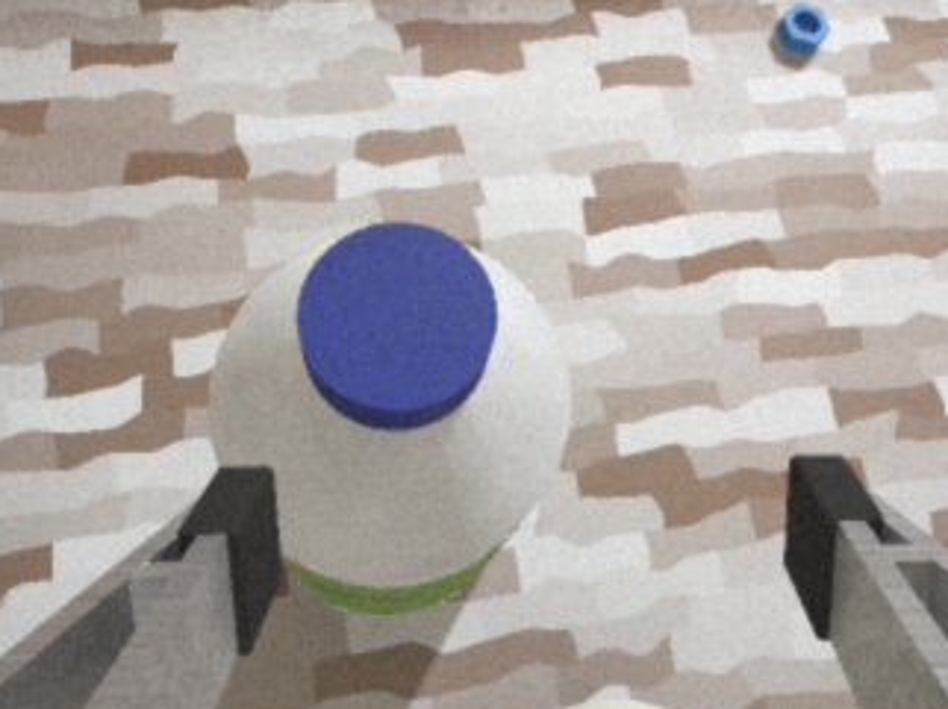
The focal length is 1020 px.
[INFO] wrist frame vert delta from the gripper axis to the bottle (inches; count up as positive): 0.8
[INFO] tool-frame planar end effector move to the nut (inches; use signs: + is left and up): (-3.8, 2.3)
[INFO] TCP lateral offset to the bottle (inches; use signs: + is left): 0.8
[INFO] forward distance from the fingertips along the approach axis to the bottle (inches): 0.2
[INFO] remaining fingertip advance to the nut (inches): 9.3
